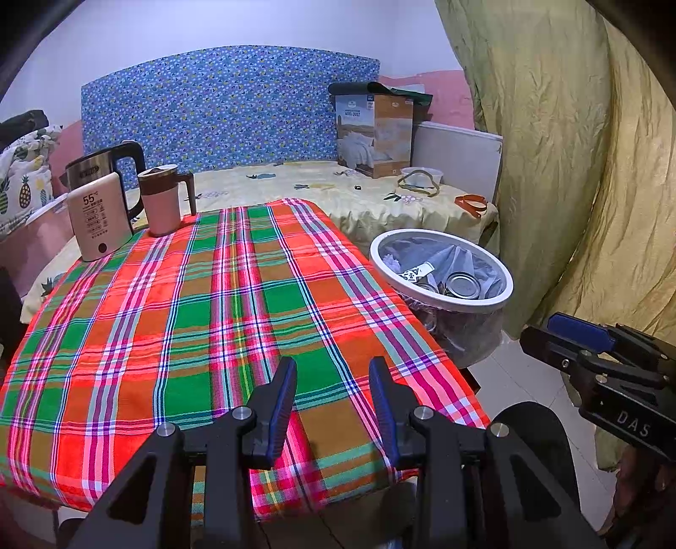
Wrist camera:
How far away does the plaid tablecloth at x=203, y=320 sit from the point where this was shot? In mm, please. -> I'd say 254 millimeters.
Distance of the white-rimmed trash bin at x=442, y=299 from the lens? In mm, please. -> 298 millimeters.
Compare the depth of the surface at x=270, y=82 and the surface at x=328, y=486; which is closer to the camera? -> The surface at x=328, y=486 is the nearer one.
